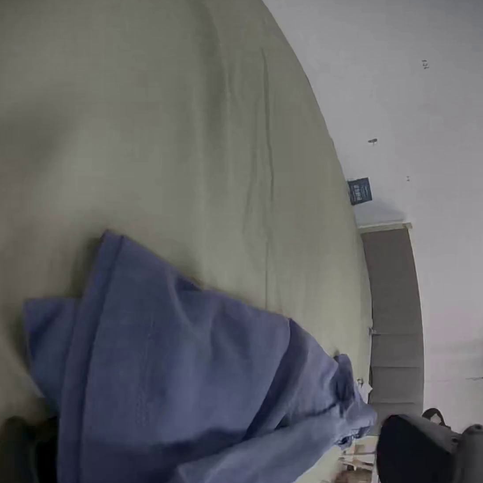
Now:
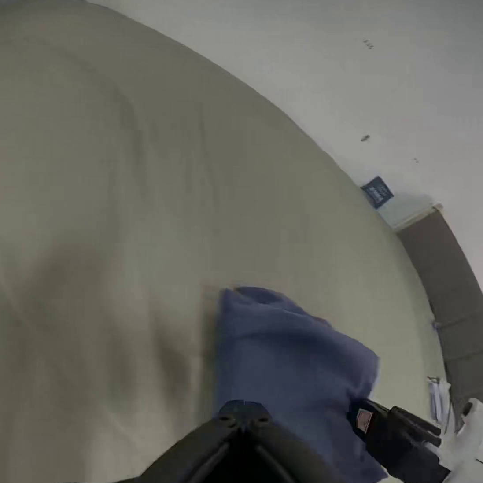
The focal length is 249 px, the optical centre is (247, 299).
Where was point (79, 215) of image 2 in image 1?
[112, 164]
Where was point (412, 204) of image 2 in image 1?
[385, 214]
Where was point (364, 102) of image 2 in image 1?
[388, 109]
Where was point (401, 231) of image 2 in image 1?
[365, 233]
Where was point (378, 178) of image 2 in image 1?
[366, 179]
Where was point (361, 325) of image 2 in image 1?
[329, 330]
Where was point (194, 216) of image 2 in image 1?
[240, 197]
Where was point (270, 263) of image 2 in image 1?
[287, 265]
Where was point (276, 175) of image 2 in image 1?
[301, 159]
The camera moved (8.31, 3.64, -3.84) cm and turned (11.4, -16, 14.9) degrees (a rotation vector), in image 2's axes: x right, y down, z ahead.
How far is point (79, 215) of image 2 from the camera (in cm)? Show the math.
Same point in image 1: (112, 164)
Lens distortion: too large to triangulate
Depth by eye ≈ 15.3 cm
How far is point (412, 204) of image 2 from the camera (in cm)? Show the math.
Same point in image 1: (385, 214)
Lens distortion: too large to triangulate
Depth by eye ≈ 115.5 cm
